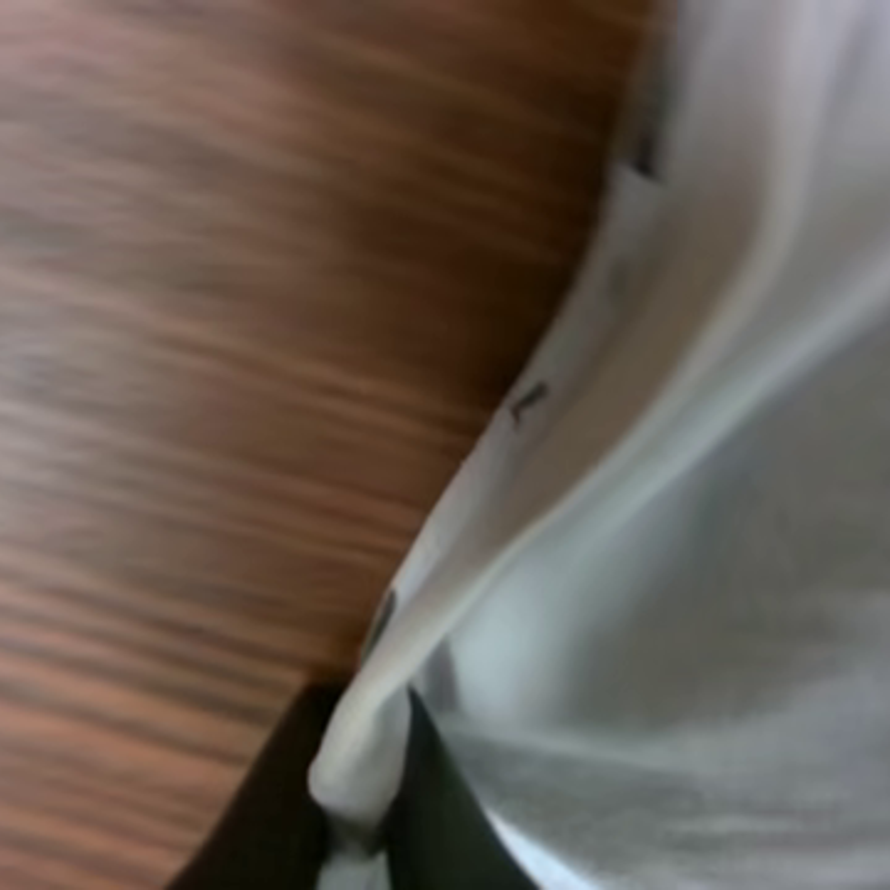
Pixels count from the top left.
Taken left-right from the claw, the white fabric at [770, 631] is located 4.5 centimeters to the right.
Per the wrist feed, pointing the jaws at the white fabric needs a move up.
The white fabric lies at roughly 8.7 centimeters from the camera.
